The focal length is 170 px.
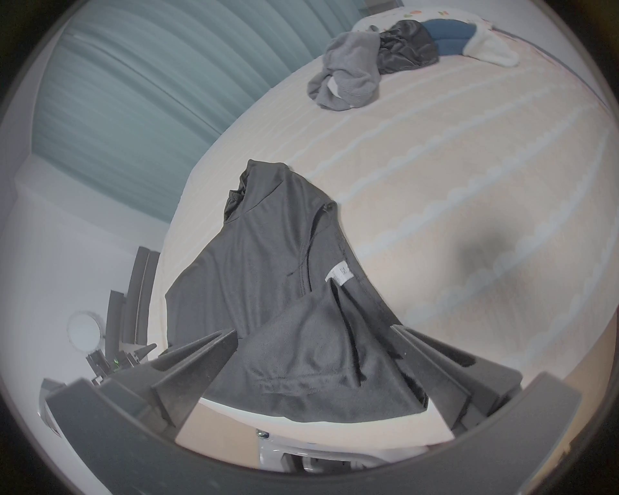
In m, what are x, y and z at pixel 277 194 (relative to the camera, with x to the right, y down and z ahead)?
(-0.051, -0.088, 0.269)

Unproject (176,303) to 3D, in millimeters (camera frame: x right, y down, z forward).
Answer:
(-384, 163, 392)

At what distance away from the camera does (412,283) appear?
0.428 ft

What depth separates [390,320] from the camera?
125 millimetres

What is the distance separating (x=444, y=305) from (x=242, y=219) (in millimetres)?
325

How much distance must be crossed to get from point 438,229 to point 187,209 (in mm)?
910

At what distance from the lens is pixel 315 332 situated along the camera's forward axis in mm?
154

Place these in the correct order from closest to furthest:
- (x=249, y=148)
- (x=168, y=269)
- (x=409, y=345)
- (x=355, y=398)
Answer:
(x=409, y=345)
(x=355, y=398)
(x=249, y=148)
(x=168, y=269)

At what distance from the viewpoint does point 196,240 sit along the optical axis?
1.452 feet

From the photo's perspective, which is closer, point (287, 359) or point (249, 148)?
point (287, 359)

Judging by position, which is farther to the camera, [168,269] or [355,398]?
[168,269]

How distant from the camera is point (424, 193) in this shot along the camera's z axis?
146 mm

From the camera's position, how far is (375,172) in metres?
0.186

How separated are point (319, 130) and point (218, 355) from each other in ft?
1.181

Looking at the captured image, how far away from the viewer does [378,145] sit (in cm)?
19.7

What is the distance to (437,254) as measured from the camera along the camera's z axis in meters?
0.125

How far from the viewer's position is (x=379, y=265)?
15.2 centimetres

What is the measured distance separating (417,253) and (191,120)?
1783 mm

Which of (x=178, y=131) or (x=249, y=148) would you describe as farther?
(x=178, y=131)

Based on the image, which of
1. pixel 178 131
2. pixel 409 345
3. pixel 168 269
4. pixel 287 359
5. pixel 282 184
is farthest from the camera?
pixel 178 131

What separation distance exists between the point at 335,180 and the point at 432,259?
0.154 m

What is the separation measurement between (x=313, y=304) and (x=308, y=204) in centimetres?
12.6

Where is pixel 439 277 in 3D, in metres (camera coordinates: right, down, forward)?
(0.111, 0.026, 0.118)
